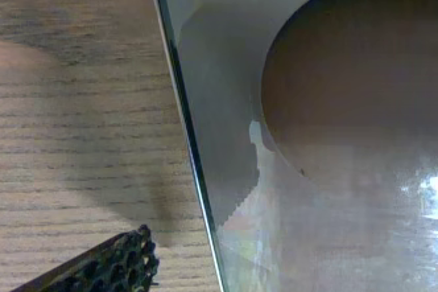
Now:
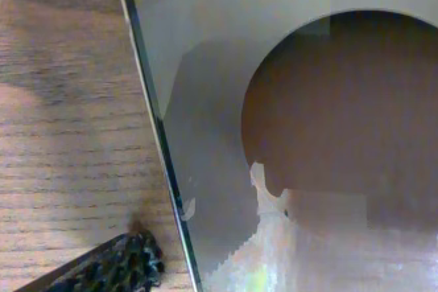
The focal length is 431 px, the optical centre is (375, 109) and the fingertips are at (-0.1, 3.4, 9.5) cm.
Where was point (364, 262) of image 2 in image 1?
[374, 218]
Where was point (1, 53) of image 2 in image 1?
[17, 13]
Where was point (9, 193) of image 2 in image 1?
[25, 153]
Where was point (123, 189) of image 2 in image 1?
[139, 150]
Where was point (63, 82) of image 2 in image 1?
[81, 43]
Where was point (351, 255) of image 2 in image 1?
[362, 211]
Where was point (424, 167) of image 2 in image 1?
[435, 128]
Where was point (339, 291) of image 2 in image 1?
[349, 245]
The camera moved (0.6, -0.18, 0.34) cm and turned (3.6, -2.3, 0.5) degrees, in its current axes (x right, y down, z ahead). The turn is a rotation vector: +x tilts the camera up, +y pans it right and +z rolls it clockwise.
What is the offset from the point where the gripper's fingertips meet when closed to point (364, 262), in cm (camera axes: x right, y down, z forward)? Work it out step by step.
In image 1: (374, 218)
Lens distortion: small
With the camera's turn undone = (374, 218) rotated by (-3.6, 2.3, -0.5) degrees = (393, 247)
Disparity in x = 393 − 364 = 29 px
Pixels from centre = 393 − 375 = 18 px
Depth = (focal length × move right − pixels from centre × move ahead) / disparity = (431 × 0.6 − 18 × 0.34) / 29 = (258.6 − 6.12) / 29 = 252.48 / 29 = 8.7 cm
Right of the camera = (x − centre x) × depth / focal length = (364 − 375) × 8.7 / 431 = -0.2 cm
Down from the camera = (y − centre y) × depth / focal length = (262 − 109) × 8.7 / 431 = 3.1 cm
Offset = (right, down, depth) − fingertips = (-0.2, 3.1, 8.7) − (-0.1, 3.4, 9.5) = (-0.1, -0.3, -0.8) cm
Would closing now pinch that exact spot? yes
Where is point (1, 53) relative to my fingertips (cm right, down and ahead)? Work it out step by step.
In image 1: (17, 13)
Lens distortion: small
With the camera's turn undone = (17, 13) rotated by (-3.6, 2.3, -0.5) degrees = (48, 47)
Disparity in x = 48 − 1 = 47 px
Pixels from centre = 48 − 375 = -327 px
Depth = (focal length × move right − pixels from centre × move ahead) / disparity = (431 × 0.6 − (-327) × 0.34) / 47 = (258.6 − (-111.18)) / 47 = 369.78 / 47 = 7.9 cm
Right of the camera = (x − centre x) × depth / focal length = (1 − 375) × 7.9 / 431 = -6.9 cm
Down from the camera = (y − centre y) × depth / focal length = (53 − 109) × 7.9 / 431 = -1.0 cm
Offset = (right, down, depth) − fingertips = (-6.9, -1.0, 7.9) − (-0.1, 3.4, 9.5) = (-6.8, -4.4, -1.6) cm
Would closing now pinch that exact spot? no
